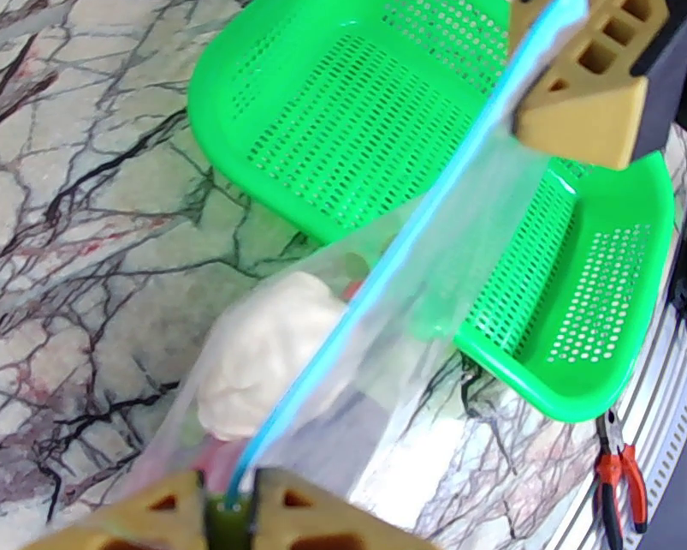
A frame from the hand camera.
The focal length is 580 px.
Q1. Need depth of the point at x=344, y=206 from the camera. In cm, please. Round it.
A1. 43 centimetres

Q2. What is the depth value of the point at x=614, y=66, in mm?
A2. 132 millimetres

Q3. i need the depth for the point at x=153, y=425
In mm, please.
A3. 361 millimetres

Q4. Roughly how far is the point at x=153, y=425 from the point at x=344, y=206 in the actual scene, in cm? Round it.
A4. 21 centimetres

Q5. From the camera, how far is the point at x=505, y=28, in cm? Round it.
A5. 42 centimetres

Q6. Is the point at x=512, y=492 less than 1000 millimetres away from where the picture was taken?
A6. yes

